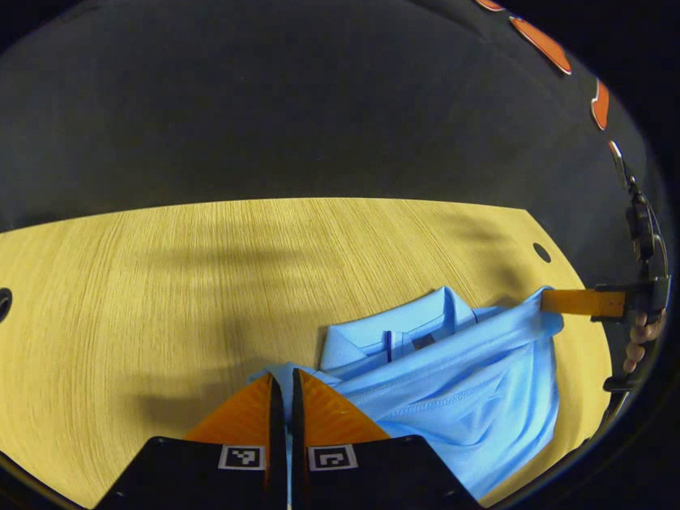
### please estimate depth for the light blue polo shirt at pixel (455,380)
Answer in centimeters. Roughly is fine.
approx. 19 cm

### Depth of the wooden table at pixel (156,291) from the viewer in centimeters? Roughly is fine.
approx. 20 cm

### Tell me the distance between the light blue polo shirt at pixel (455,380) and the wooden table at pixel (156,291). Answer in centimeters. Roughly is fine.
approx. 29 cm

### What is the direct line distance between the spot at (442,390) and the spot at (356,449) in centimeters? Roughly is fine.
approx. 15 cm

### Tell me the distance from the viewpoint to the spot at (356,449). Answer in centimeters. Roughly is fine.
approx. 6 cm

### Is the spot at (442,390) or the spot at (225,297) the nearer one?
the spot at (442,390)

### How much larger is the depth of the spot at (473,241) than that of the spot at (334,352) in centimeters? Roughly is fine.
approx. 19 cm

